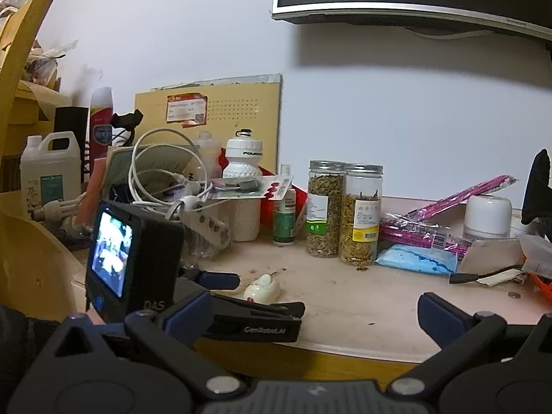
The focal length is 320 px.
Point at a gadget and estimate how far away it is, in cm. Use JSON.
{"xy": [262, 288], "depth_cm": 32.1}
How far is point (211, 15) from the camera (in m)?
0.66
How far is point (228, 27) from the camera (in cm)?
65.0
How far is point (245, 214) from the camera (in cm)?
54.1
